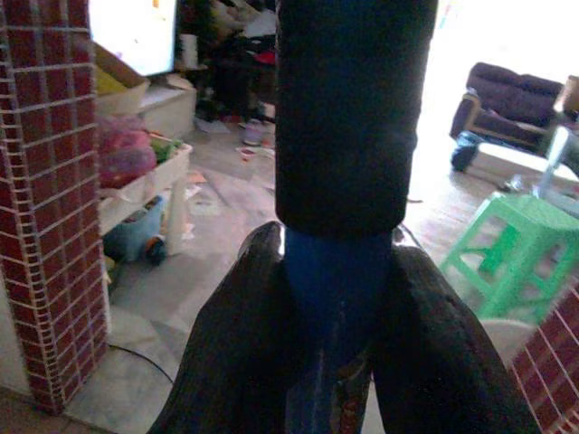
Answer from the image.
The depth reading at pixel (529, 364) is 63 cm.
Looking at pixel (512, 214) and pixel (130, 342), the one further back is pixel (512, 214).
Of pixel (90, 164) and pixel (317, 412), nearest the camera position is pixel (317, 412).
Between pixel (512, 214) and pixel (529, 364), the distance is 71 cm.
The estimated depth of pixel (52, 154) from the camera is 53 cm.
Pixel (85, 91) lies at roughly 57 cm from the camera.
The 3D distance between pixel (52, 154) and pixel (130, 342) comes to 59 cm.
